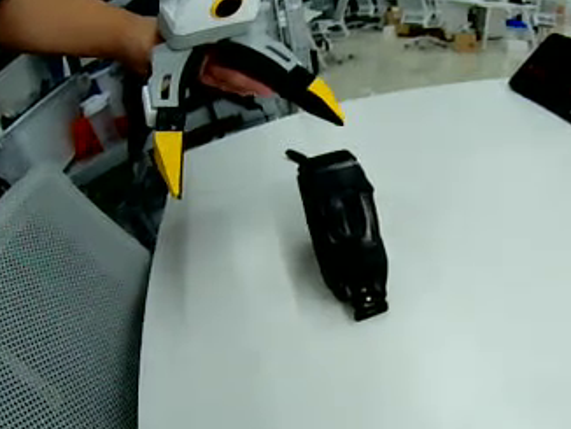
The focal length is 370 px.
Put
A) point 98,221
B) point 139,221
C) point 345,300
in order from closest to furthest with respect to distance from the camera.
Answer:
1. point 345,300
2. point 98,221
3. point 139,221

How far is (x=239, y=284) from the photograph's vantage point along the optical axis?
306 mm

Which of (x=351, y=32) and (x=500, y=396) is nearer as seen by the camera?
(x=500, y=396)

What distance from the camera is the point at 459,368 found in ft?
0.591

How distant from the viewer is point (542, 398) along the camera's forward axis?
14.5 centimetres

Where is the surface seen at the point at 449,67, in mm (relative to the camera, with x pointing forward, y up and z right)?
(2940, 1382, 1377)

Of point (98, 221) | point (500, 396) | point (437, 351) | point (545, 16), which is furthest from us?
point (545, 16)

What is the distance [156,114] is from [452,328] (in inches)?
10.30

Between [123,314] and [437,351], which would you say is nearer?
[437,351]

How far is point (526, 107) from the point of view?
465 mm

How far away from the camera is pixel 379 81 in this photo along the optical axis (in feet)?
9.460

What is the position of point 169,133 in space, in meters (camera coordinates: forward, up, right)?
(0.266, 0.060, -0.090)

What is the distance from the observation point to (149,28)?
0.971 feet

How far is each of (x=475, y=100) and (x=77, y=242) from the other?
573 millimetres

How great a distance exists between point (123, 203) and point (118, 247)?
110.8cm

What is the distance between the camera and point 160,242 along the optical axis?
40.8cm

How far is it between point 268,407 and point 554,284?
0.207 metres

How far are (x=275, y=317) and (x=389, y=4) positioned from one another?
5644 millimetres

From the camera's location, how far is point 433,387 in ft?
0.579

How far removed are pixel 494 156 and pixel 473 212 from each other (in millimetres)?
119

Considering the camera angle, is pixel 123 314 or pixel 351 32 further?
pixel 351 32

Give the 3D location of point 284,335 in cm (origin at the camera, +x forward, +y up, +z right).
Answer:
(24.4, -8.1, -0.3)

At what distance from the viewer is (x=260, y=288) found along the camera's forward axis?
29.4 centimetres
